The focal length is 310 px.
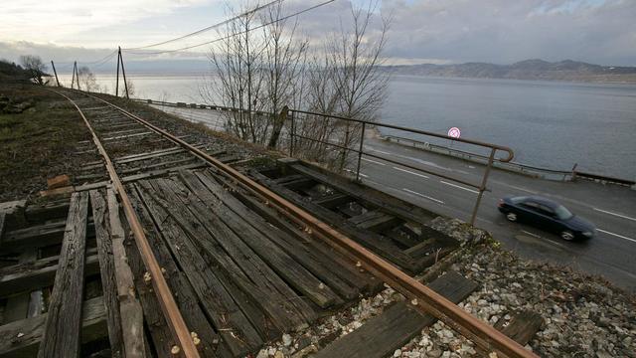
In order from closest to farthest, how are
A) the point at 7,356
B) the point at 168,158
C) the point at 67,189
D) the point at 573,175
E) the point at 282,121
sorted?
the point at 7,356 < the point at 67,189 < the point at 168,158 < the point at 282,121 < the point at 573,175

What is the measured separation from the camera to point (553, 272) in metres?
3.50

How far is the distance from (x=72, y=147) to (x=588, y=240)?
22.5 metres

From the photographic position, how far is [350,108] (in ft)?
59.1

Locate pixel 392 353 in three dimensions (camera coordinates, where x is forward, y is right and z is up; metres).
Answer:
(2.54, 0.61, -1.44)

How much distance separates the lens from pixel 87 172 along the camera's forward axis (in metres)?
6.52

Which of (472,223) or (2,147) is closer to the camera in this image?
(472,223)

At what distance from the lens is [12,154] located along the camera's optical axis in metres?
7.71

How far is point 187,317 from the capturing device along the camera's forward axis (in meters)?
2.74

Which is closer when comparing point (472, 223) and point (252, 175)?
point (472, 223)

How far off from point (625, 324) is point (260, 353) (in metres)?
3.28

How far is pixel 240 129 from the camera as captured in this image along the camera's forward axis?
18.4 meters

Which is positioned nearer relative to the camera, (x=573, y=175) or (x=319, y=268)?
(x=319, y=268)

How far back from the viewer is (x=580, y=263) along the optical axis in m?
14.1

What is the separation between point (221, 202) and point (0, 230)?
2765mm

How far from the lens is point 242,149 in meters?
8.36

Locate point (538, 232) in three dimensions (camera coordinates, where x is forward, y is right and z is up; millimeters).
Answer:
(16406, 11766, -2842)

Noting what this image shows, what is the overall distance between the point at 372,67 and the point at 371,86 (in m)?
2.20

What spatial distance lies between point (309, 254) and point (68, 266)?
2681 millimetres

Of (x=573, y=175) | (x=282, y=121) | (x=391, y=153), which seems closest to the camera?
(x=282, y=121)

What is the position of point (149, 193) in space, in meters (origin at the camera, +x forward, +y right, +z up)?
(5.32, -2.92, -0.25)

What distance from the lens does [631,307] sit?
301cm

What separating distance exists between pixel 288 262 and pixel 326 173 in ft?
10.3
